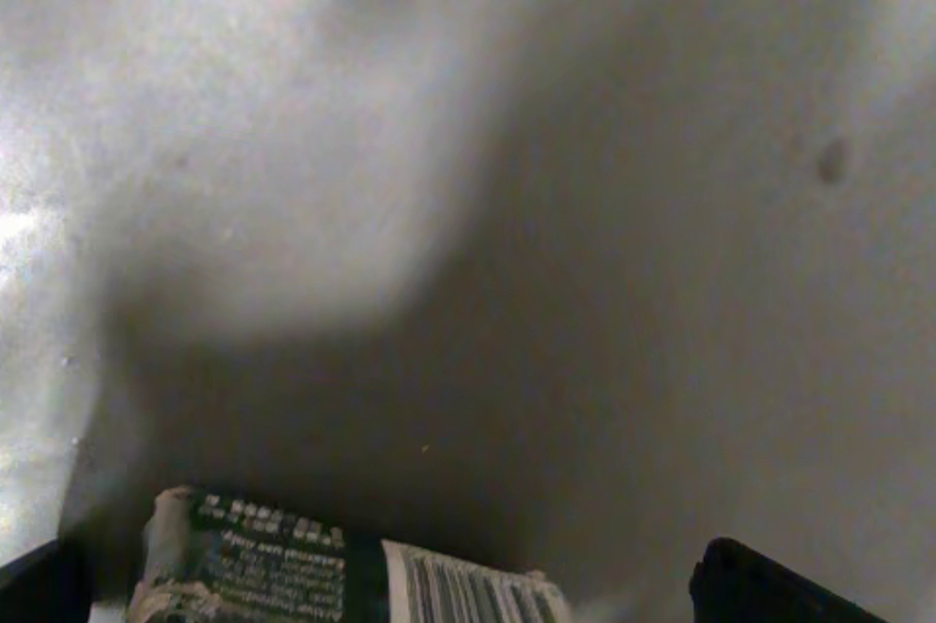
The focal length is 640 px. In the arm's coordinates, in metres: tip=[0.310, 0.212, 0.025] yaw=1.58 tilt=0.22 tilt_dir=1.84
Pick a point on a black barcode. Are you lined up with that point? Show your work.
Black barcode: at (483, 612)
Going straight down, the gripper lands at: (375, 577)
Gap right in the image ≈ 0.014 m
Gap up in the image ≈ 0.000 m
Image right, in the arm's axes = (cos(yaw), sin(yaw)) = (cos(1.58), sin(1.58)) = (-0.009, 1.000)
Image up, in the arm's axes = (-sin(yaw), cos(yaw)) = (-1.000, -0.009)
Move = gap right · image right + gap up · image up = 0.014 · (-0.009, 1.000) + 0.000 · (-1.000, -0.009) = (0.000, 0.014) m
Goal = tip + move = (0.310, 0.212) + (0.000, 0.014) = (0.310, 0.226) m
Distance to move = √(0.000² + 0.014²) = 0.014 m
Lined up (within 0.02 m)? 0.014 < 0.02, so yes
